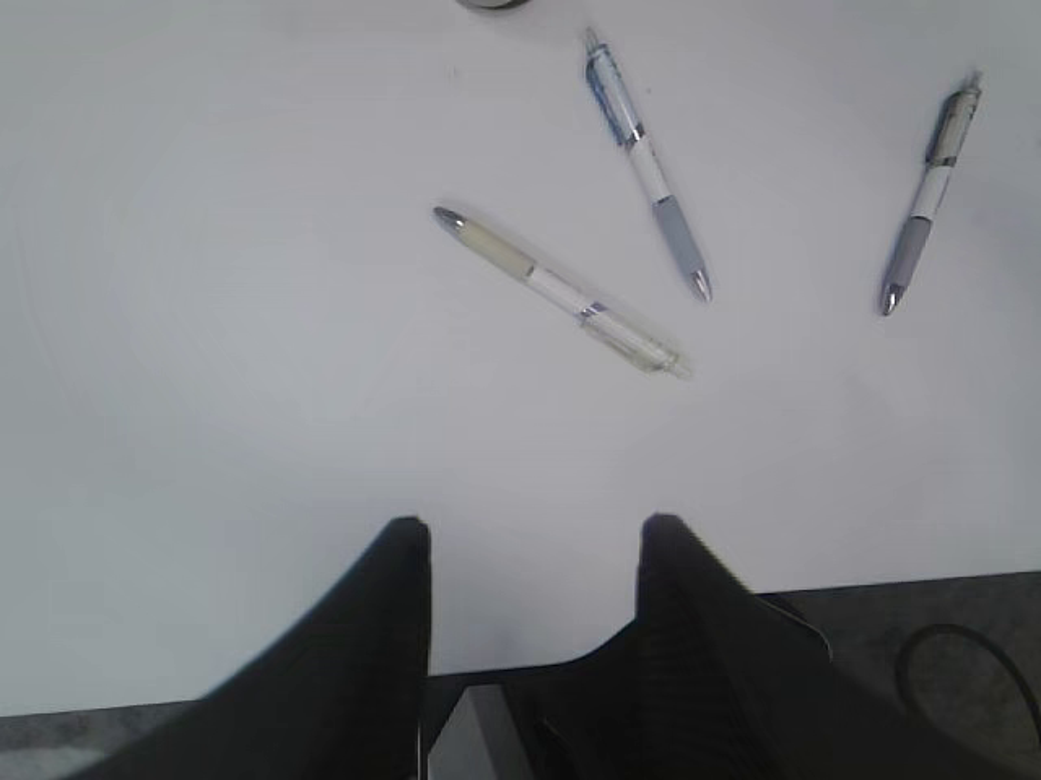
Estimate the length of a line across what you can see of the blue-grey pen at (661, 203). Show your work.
True span ≈ 14.5 cm
Endpoints: (585, 38), (706, 301)
Span in the image = √((706 − 585)² + (301 − 38)²) = 289 px
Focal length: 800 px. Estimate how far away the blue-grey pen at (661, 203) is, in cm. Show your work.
Depth = focal length × true span / span in the image = 800 × 14.5 / 289 = 40.1 cm
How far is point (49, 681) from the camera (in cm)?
33.4
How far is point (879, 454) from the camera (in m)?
0.411
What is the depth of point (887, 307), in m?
0.416
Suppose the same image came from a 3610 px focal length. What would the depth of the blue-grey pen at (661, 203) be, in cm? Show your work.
Depth = focal length × true span / span in the image = 3610 × 14.5 / 289 = 181.1 cm
